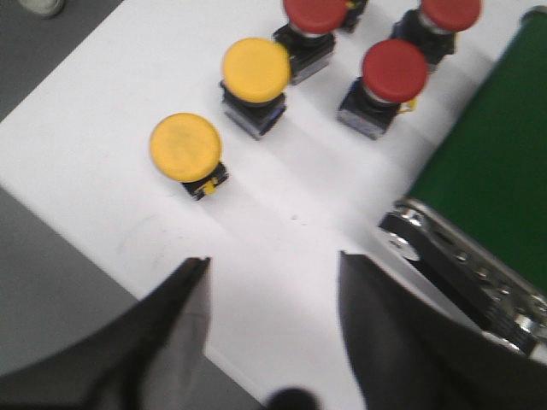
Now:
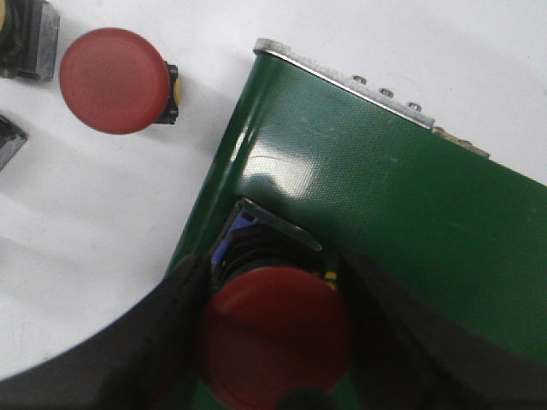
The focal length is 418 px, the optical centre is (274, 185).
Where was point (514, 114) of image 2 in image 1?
out of view
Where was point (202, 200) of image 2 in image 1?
[487, 89]
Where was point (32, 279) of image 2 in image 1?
[304, 156]
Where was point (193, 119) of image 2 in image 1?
[442, 79]
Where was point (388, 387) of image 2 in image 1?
on the gripper
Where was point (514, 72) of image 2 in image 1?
out of view
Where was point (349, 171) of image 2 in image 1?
out of view
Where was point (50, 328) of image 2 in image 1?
[304, 195]
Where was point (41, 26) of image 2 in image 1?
out of view
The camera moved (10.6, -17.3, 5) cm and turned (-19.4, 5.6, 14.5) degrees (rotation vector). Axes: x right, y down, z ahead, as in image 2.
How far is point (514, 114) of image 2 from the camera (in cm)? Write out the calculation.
Same point in image 1: out of view, so can't triangulate
Depth ≈ 26.4 cm
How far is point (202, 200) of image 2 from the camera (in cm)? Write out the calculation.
Same point in image 1: (487, 89)
Lens distortion: small
With the camera's turn undone = (487, 89) rotated by (19.4, -5.6, -14.5) degrees = (416, -125)
Shift in y = -125 - 200 = -325 px
Pixels from centre = -125 - 185 = -310 px
Depth = (focal length × move down - pixels from centre × move ahead) / shift = (418 × (-17.3) - (-310) × 5) / (-325) = (-7231.4 - (-1550)) / (-325) = -5681.4 / (-325) = 17.5 cm
